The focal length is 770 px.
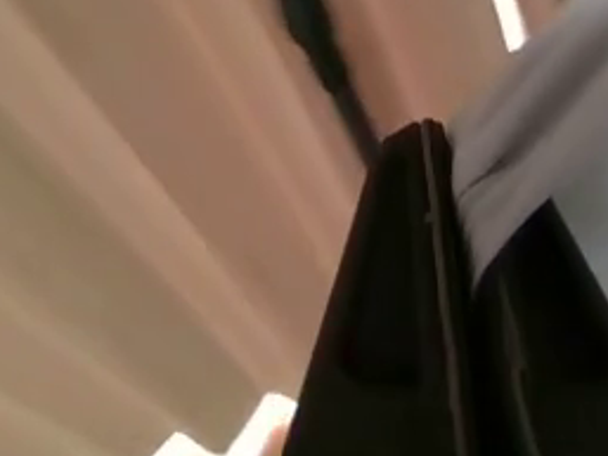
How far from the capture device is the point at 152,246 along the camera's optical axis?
0.954 metres

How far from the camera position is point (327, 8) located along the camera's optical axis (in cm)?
50.7

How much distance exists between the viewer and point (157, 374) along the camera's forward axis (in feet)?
3.677

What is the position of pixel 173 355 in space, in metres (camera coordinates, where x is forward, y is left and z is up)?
(1.123, 0.180, -0.177)

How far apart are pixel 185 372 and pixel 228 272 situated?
11.20 inches

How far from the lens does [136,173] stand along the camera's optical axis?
793mm

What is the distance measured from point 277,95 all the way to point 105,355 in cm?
46.1

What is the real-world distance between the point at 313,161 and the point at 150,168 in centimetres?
17.5

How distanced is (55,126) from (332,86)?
1.128ft

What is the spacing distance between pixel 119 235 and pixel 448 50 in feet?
1.461

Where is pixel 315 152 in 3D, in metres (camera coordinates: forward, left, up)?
(0.832, -0.013, 0.081)

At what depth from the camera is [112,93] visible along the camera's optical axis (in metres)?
0.728

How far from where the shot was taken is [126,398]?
1135 millimetres

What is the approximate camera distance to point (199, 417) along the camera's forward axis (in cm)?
121.8

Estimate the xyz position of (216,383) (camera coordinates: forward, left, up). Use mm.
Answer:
(1206, 130, -233)

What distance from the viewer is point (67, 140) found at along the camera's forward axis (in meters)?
0.789

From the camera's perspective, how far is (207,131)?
0.823m
